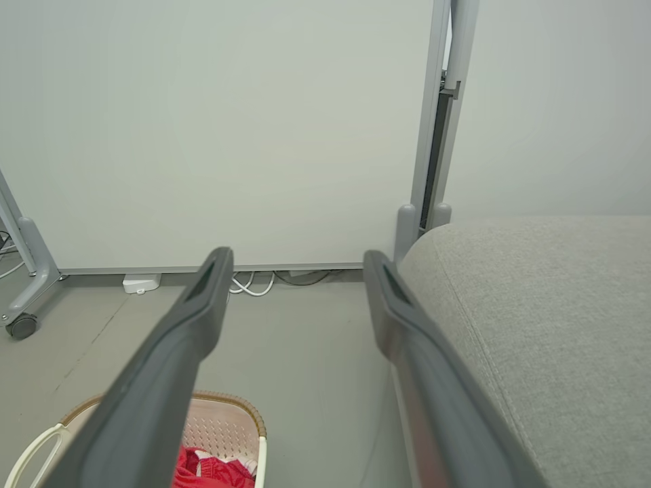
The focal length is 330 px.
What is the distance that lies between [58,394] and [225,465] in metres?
0.424

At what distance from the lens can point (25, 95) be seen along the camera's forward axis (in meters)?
0.620

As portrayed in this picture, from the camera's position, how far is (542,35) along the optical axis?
60.6cm

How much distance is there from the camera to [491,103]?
0.671 metres

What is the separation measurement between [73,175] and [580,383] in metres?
0.940

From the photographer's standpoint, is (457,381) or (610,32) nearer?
(457,381)

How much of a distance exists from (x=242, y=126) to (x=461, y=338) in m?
0.572

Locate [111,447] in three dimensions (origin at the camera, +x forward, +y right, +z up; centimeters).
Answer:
(5.2, -3.6, -3.4)

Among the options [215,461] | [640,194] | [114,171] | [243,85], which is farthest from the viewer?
[640,194]

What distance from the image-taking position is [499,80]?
0.648 meters

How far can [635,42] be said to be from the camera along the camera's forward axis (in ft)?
2.008

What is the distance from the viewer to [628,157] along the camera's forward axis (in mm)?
736

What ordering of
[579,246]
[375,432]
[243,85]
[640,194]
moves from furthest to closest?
[640,194] > [243,85] > [375,432] > [579,246]

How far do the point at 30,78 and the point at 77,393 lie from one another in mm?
649

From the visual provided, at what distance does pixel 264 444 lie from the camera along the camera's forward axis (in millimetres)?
396

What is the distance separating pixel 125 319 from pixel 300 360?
0.466m

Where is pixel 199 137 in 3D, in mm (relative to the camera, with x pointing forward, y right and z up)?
(684, -269, 227)

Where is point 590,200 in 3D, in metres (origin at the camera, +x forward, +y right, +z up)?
(0.793, 0.617, 0.101)

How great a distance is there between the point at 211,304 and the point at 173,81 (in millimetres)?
693

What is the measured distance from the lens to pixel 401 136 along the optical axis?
2.302 ft

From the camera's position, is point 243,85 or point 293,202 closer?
point 243,85

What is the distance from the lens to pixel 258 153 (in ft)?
2.326

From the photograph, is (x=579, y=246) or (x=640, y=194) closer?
(x=579, y=246)
